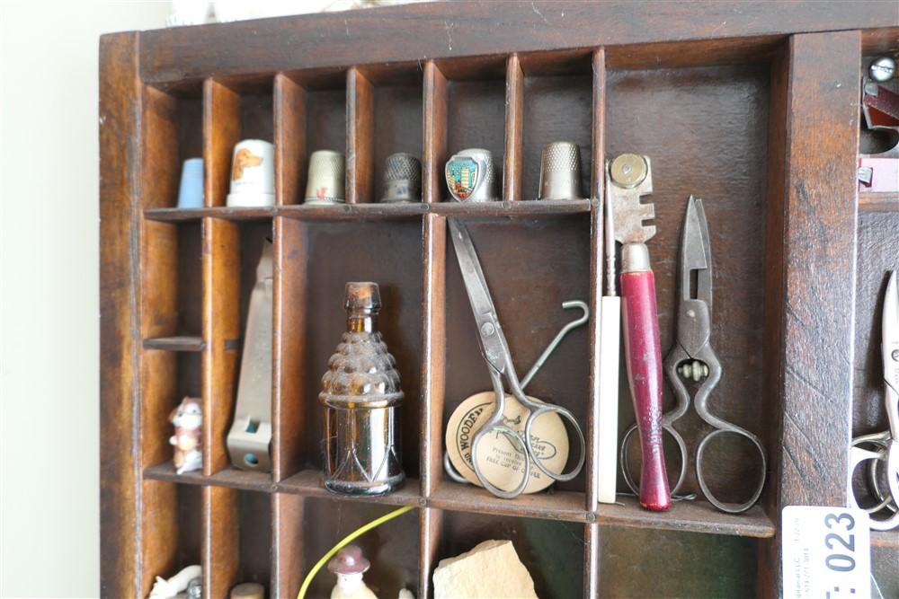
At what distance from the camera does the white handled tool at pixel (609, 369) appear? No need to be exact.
11 inches
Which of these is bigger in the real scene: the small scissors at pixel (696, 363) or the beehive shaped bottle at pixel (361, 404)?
the small scissors
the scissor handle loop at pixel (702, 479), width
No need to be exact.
1 inch
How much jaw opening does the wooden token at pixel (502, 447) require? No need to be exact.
2 inches
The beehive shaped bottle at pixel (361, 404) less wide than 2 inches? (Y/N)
Y
